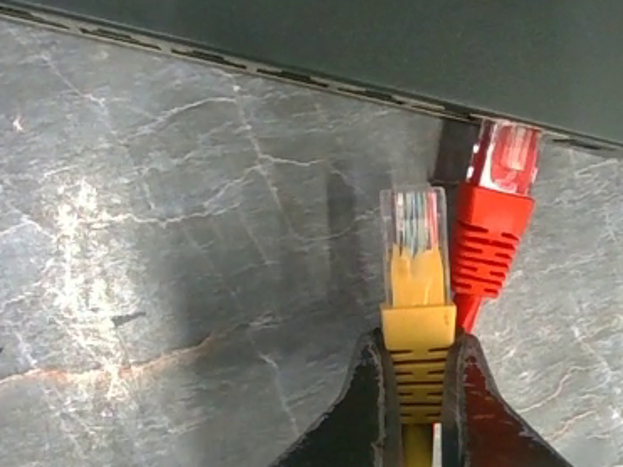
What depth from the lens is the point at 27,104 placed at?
0.465 ft

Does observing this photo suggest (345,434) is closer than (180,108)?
Yes

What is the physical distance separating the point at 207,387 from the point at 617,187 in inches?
3.86

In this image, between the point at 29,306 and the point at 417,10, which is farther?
the point at 29,306

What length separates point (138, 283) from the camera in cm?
14.7

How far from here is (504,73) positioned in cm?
12.6

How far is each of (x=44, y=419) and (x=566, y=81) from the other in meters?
0.12

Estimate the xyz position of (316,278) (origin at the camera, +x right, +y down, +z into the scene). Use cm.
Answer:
(0.1, 0.9, 15.0)

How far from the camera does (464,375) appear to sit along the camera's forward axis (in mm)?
114

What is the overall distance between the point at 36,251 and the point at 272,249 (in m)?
0.04

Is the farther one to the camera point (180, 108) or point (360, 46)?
point (180, 108)

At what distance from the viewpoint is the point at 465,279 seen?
5.55 inches

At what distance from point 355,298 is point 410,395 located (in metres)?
0.05

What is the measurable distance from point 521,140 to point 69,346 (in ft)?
0.31

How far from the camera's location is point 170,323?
0.15 metres

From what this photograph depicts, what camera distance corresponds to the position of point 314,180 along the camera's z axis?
0.487ft

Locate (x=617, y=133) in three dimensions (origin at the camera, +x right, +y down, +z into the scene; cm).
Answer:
(5.8, -1.9, 13.2)

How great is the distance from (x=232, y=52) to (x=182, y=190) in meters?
0.04

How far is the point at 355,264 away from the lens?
0.15 m

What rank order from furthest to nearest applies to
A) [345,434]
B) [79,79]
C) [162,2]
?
[79,79] → [162,2] → [345,434]

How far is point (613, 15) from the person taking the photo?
5.05 inches

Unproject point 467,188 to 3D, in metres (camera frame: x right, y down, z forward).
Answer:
(0.031, -0.009, 0.140)

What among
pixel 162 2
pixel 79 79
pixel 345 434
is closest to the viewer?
pixel 345 434
